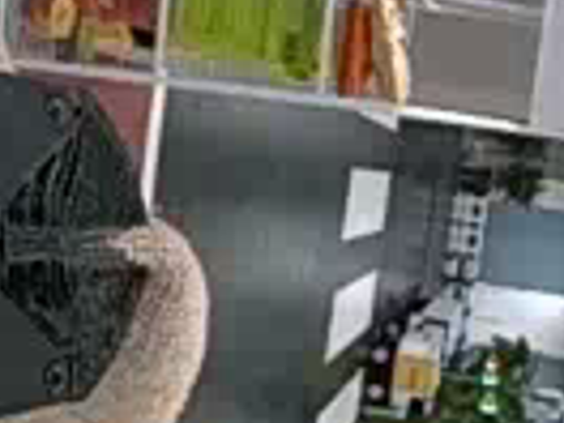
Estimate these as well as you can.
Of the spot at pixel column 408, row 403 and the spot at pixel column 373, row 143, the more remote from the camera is the spot at pixel column 408, row 403.
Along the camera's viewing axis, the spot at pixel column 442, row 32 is 2.15 m out.
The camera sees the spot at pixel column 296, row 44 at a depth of 1.63 m.
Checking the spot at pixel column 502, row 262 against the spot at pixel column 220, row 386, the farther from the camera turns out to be the spot at pixel column 502, row 262.
